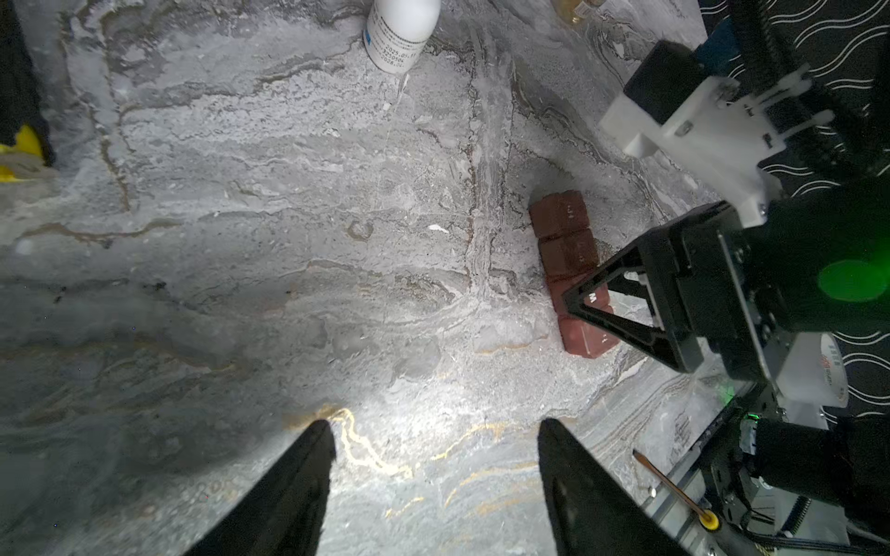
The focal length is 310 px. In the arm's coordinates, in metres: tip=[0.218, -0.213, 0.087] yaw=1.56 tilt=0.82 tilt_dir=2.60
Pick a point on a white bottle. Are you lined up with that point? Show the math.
White bottle: pixel (400, 28)
Spot straight below the gripper: (361, 397)
Offset right in the picture ~ 0.002 m
Offset up in the picture ~ 0.183 m
Picture right, in the arm's axes = (cos(yaw), sin(yaw)) = (cos(1.56), sin(1.56)) = (0.011, 1.000)
Picture up, in the arm's axes = (-sin(yaw), cos(yaw)) = (-1.000, 0.011)
Move = offset right * picture right + offset up * picture up = 0.002 * (0.011, 1.000) + 0.183 * (-1.000, 0.011) = (-0.183, 0.004) m
New position = tip + move = (0.218, -0.213) + (-0.183, 0.004) = (0.035, -0.209) m
Distance to move = sqrt((-0.183)**2 + 0.004**2) = 0.183 m
Lined up (within 0.02 m)? 0.183 >= 0.02, so no
